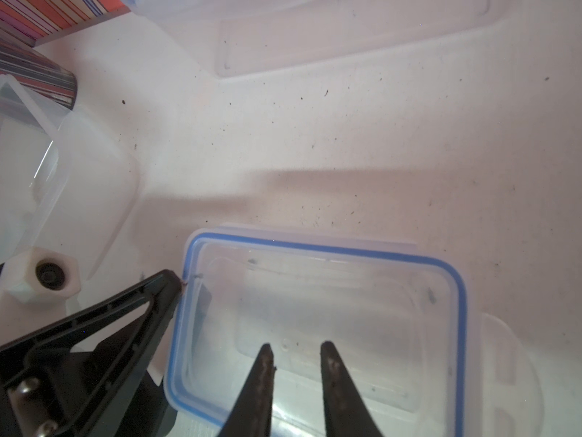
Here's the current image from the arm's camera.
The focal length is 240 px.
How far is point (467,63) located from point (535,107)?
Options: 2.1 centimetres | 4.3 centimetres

4.3 centimetres

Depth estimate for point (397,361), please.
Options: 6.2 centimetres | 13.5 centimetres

13.5 centimetres

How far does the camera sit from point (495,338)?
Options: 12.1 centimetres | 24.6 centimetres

12.1 centimetres

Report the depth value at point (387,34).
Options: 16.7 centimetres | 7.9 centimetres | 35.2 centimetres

16.7 centimetres

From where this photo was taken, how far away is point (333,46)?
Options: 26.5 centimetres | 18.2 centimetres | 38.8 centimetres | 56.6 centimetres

18.2 centimetres

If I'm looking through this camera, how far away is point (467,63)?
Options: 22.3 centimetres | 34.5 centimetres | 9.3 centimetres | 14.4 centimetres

14.4 centimetres

